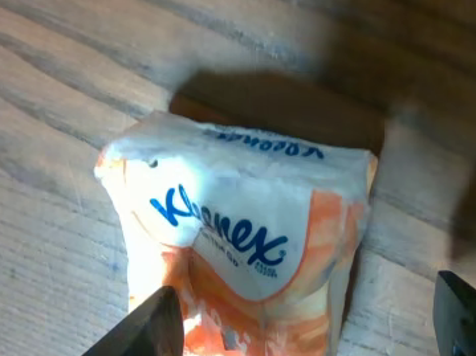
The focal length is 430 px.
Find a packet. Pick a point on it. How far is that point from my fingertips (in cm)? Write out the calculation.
Where the fingertips would meet: pixel (294, 317), depth ≈ 9.5 cm
Packet: pixel (239, 200), depth ≈ 8.2 cm
Ahead = object depth − fingertip depth = 8.2 − 9.5 = -1.3 cm
Right of the fingertips ≈ -1.1 cm
Down from the fingertips ≈ -2.7 cm
Straight-line distance = √(ahead² + right² + down²) = √((-1.3)² + (-1.1)² + (-2.7)²) = 3.2 cm
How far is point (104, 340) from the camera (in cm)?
7.1
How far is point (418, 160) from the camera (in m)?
0.096
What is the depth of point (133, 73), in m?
0.102
